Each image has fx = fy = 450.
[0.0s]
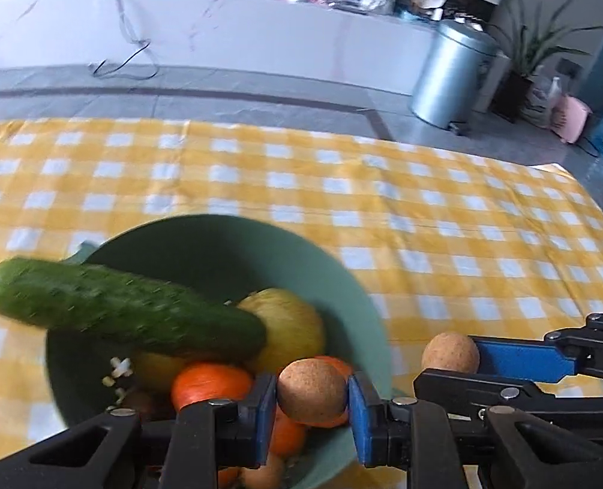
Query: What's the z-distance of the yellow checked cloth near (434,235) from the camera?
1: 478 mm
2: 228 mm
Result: 1
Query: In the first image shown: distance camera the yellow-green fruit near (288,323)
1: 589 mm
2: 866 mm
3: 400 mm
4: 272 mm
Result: 4
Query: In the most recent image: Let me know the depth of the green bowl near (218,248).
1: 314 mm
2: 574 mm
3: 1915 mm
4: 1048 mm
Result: 1
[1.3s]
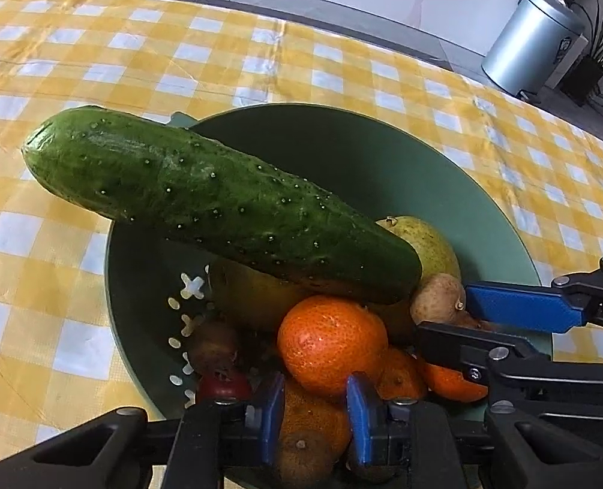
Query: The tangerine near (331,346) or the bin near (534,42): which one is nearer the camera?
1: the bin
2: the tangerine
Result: 2
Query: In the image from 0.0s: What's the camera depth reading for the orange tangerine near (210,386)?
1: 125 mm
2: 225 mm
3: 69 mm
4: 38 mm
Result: 2
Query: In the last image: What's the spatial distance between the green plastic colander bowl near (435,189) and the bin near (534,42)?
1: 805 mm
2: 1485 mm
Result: 2
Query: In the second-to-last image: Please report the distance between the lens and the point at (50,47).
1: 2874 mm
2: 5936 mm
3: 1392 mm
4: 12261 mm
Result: 3
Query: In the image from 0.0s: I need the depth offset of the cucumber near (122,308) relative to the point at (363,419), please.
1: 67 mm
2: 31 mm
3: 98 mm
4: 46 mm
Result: 3
